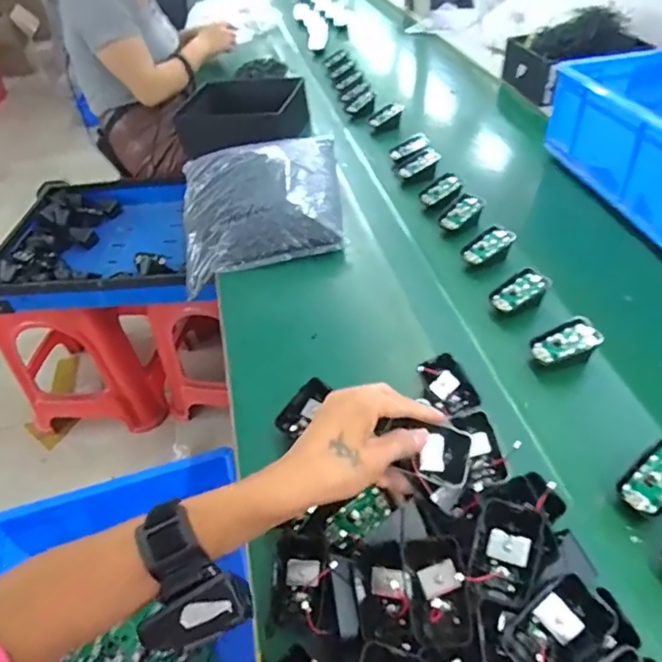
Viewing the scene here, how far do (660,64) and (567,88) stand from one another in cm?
18.3

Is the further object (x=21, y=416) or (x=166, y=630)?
(x=21, y=416)

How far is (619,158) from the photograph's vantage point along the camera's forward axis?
2.548 feet

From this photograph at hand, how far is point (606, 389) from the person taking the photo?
57.6 cm

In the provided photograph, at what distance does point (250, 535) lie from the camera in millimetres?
364

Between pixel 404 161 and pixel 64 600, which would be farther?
pixel 404 161

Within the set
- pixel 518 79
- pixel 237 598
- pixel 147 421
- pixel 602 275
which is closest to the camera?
pixel 237 598

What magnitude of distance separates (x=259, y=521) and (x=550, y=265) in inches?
21.54

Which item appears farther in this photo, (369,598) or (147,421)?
(147,421)

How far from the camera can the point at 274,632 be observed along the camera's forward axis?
43.1 cm

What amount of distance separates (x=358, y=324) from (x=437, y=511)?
0.32 m

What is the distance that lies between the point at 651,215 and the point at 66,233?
126.3 cm

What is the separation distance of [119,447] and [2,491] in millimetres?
313

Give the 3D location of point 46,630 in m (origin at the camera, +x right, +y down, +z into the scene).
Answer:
(-0.175, 0.184, 0.324)

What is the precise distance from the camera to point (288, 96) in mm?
1111

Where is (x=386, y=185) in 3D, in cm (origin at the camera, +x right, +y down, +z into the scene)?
(10.0, -26.0, 93.9)

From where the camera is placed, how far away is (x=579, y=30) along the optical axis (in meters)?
1.09

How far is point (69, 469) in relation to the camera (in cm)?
149.6

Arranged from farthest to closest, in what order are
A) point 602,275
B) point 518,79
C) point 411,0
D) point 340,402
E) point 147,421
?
point 411,0, point 147,421, point 518,79, point 602,275, point 340,402

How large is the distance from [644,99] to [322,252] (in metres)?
0.65

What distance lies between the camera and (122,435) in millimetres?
1545

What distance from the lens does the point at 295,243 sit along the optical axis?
786mm

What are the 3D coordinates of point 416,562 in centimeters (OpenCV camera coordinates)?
(6.4, 17.4, 39.6)
